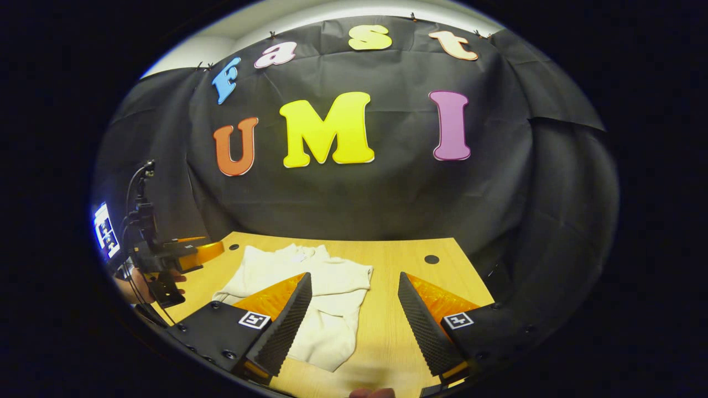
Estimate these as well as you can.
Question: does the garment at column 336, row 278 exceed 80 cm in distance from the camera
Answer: no

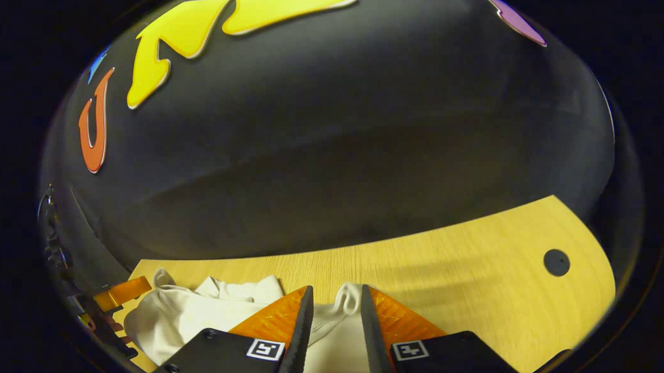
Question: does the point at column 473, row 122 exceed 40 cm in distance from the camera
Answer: no

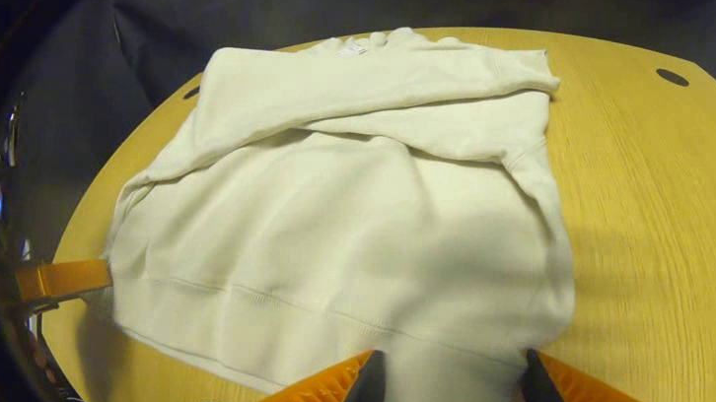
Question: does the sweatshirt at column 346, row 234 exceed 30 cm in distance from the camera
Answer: no

